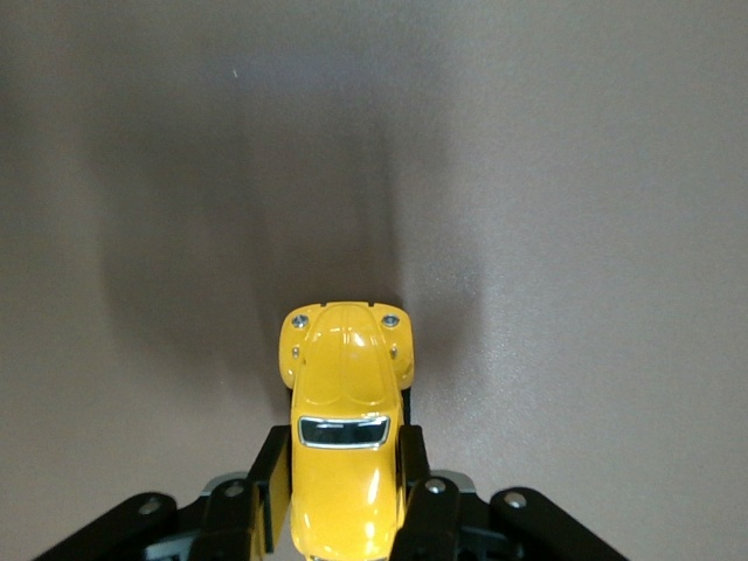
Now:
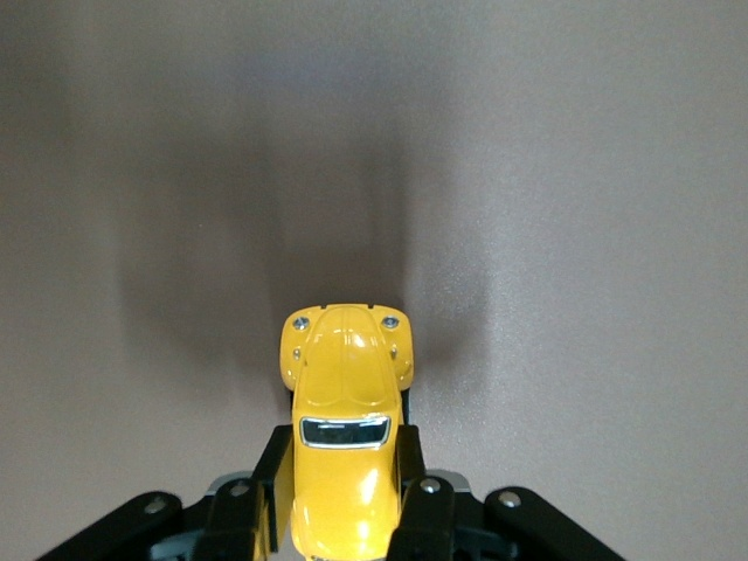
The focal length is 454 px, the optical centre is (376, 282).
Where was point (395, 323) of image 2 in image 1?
moved
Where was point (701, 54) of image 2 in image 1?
[691, 207]
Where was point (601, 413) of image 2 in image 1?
[612, 534]
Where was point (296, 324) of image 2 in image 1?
moved
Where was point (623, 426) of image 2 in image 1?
[634, 544]
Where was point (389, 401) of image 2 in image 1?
moved
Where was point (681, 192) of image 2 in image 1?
[679, 332]
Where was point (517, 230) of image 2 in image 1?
[524, 375]
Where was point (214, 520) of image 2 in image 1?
on the gripper
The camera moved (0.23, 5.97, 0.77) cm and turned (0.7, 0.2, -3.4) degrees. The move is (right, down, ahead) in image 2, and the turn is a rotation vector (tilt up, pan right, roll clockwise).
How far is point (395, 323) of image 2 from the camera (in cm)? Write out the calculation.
In image 1: it moved, so can't triangulate
Depth ≈ 15.3 cm
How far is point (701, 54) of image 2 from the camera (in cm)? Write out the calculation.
In image 1: (691, 207)
Lens distortion: small
With the camera's turn undone = (691, 207) rotated by (-0.7, -0.2, 3.4) degrees = (692, 232)
Parallax in y = 232 − 54 = 178 px
Pixels from centre = 232 − 282 = -50 px
Depth = (focal length × move down − pixels from centre × move ahead) / parallax = (454 × 5.97 − (-50) × 0.77) / 178 = (2710.38 − (-38.5)) / 178 = 2748.88 / 178 = 15.4 cm
